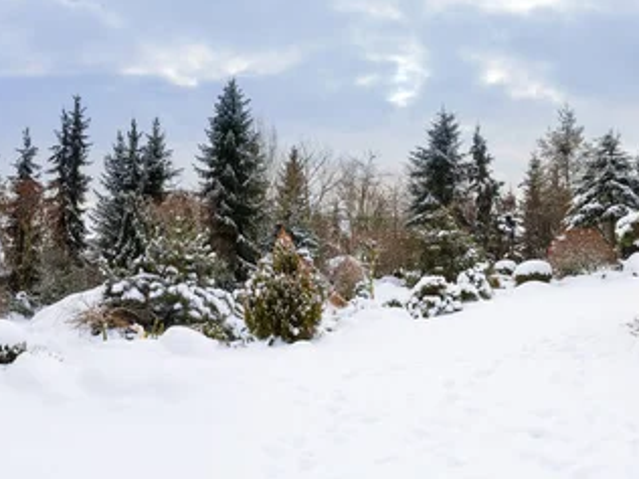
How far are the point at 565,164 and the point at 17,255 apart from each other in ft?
83.7

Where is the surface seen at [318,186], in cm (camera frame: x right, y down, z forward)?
(-5, -261, 3236)

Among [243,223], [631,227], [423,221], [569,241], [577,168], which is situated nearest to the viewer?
[631,227]

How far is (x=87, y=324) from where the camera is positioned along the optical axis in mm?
10347

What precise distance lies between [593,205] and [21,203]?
2222 centimetres

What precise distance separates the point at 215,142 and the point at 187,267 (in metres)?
10.3

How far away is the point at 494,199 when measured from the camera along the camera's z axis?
30.0 m

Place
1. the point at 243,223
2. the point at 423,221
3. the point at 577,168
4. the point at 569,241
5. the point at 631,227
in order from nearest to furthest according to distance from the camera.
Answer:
1. the point at 631,227
2. the point at 569,241
3. the point at 243,223
4. the point at 423,221
5. the point at 577,168

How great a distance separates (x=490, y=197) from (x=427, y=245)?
13686mm

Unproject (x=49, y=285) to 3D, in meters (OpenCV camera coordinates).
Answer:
(-8.26, 1.43, 19.96)

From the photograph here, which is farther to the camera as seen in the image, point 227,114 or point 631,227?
point 227,114

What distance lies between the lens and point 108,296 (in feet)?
35.6

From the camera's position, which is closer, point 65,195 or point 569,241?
point 569,241

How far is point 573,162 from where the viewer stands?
1264 inches

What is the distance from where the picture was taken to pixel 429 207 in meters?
27.3

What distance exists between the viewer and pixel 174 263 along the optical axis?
1176 cm

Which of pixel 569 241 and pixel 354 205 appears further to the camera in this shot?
pixel 354 205

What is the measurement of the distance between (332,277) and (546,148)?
20.5m

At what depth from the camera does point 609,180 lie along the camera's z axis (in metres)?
23.6

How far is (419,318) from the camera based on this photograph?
12.0m

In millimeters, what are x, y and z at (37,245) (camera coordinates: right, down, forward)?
(-11073, 240, 25620)

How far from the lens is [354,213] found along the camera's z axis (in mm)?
33244

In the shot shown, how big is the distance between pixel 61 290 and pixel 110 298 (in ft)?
33.9
